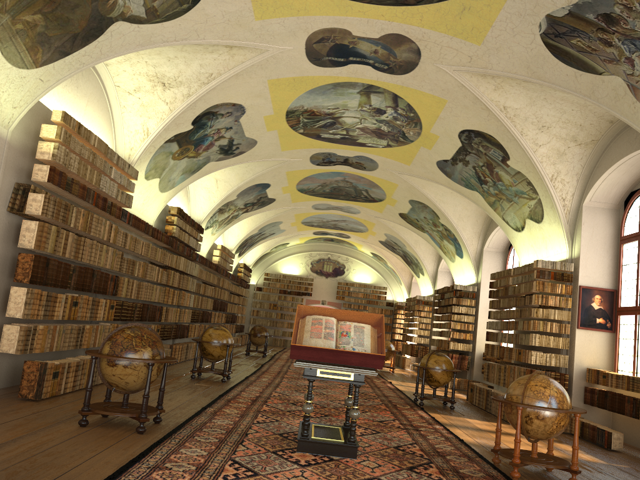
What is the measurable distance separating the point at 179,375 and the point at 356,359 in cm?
851

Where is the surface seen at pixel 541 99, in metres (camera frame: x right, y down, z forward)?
(4.63, -3.16, 11.58)

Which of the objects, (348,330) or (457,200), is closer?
(348,330)

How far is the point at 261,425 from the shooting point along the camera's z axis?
8.88 m

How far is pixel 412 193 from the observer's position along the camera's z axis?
818 inches

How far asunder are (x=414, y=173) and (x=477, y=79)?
713cm

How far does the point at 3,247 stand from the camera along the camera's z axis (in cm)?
917

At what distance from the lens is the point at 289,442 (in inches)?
310

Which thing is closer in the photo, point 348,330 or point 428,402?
point 348,330

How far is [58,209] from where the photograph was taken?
31.3ft

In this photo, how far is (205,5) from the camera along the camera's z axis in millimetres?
9577

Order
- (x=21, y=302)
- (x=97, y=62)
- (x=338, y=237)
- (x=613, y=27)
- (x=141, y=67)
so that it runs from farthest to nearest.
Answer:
(x=338, y=237) > (x=141, y=67) > (x=97, y=62) > (x=21, y=302) > (x=613, y=27)

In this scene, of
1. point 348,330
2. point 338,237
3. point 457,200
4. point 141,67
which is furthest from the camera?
point 338,237

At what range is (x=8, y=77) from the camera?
8219mm

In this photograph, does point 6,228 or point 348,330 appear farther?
point 6,228

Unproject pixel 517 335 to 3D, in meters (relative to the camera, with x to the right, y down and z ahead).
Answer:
(4.97, 2.12, 13.97)

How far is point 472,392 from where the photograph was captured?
15.8 meters

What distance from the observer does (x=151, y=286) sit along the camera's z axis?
15.3 m

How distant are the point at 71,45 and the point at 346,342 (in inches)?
251

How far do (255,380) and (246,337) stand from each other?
19.3 metres

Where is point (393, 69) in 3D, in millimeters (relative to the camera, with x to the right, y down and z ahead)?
(1622, -4005, 12236)

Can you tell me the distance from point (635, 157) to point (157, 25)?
9.68 m

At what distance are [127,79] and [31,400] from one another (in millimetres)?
7038
